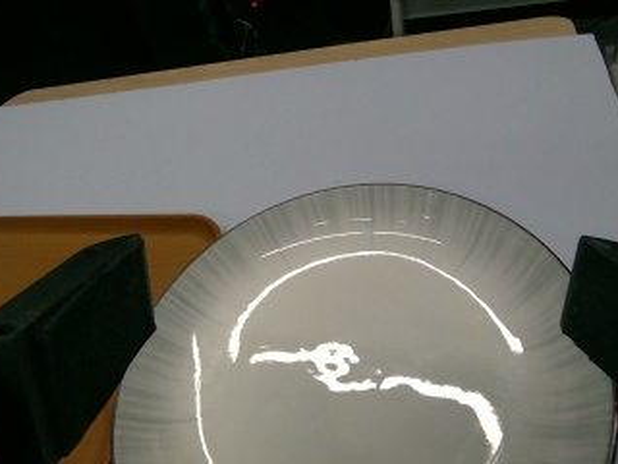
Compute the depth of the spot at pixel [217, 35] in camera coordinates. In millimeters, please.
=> 1618
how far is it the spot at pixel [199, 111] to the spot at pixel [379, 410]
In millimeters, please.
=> 343
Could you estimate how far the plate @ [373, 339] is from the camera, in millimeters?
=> 188
